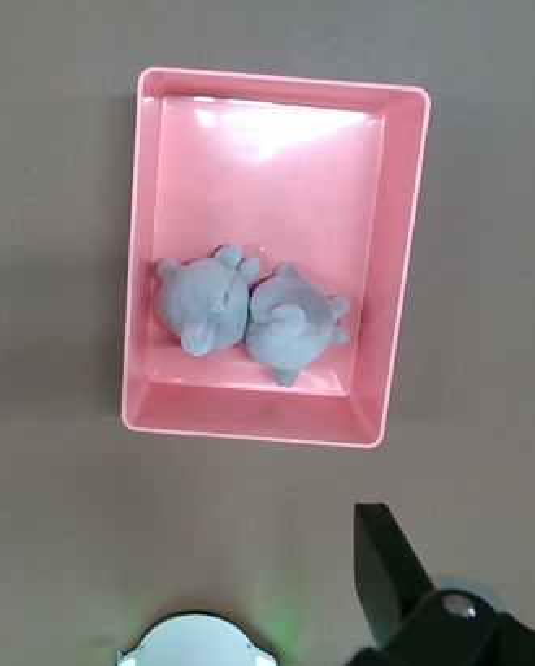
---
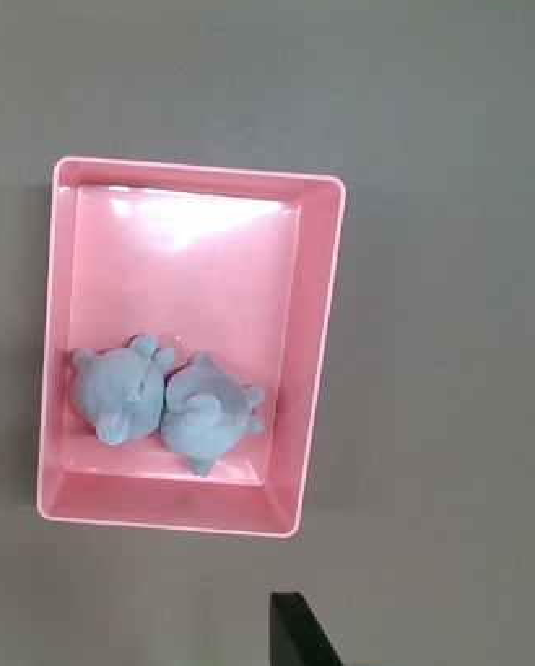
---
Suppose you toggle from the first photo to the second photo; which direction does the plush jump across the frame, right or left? Left
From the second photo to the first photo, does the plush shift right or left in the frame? Right
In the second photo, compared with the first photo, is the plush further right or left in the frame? Left
